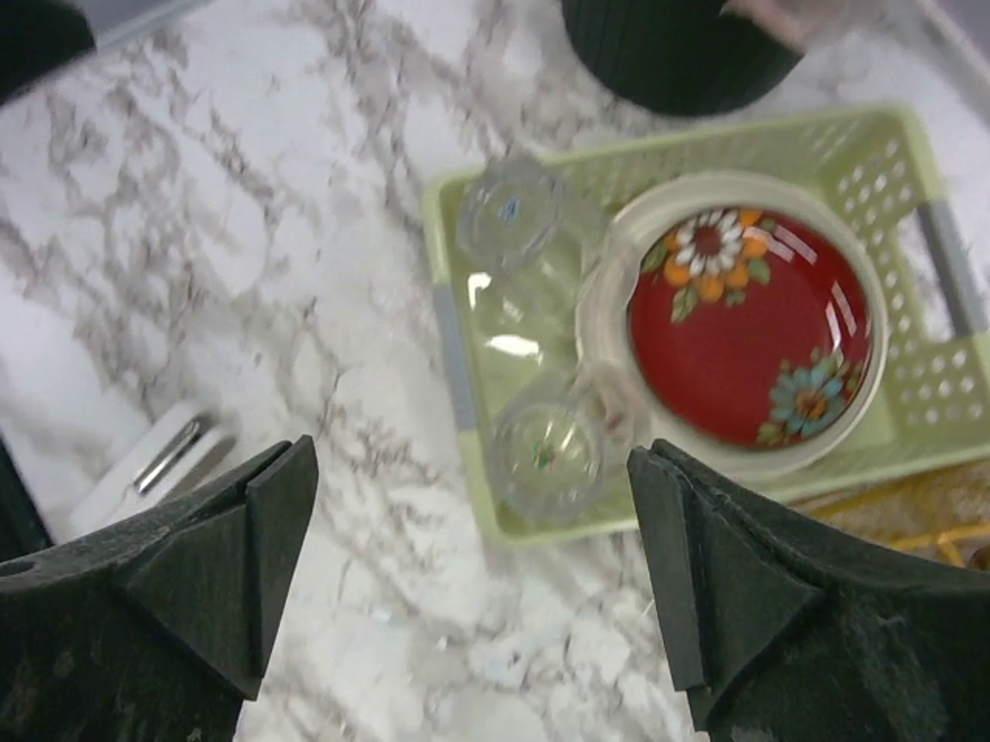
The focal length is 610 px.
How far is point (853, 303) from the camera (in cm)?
38.8
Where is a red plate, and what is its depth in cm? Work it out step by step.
Position in the image: (751, 316)
Opposite edges: (635, 291), (867, 363)
Size in the image = √((867 − 635)² + (363 − 291)²) = 243 px
Physical size ≈ 15.5 cm
Depth = focal length × physical size ÷ size in the image = 610 × 15.5 ÷ 243 = 38.9 cm
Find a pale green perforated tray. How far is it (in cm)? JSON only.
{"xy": [860, 158], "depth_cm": 38.6}
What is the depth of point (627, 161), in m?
0.360
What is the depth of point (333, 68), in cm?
44.4
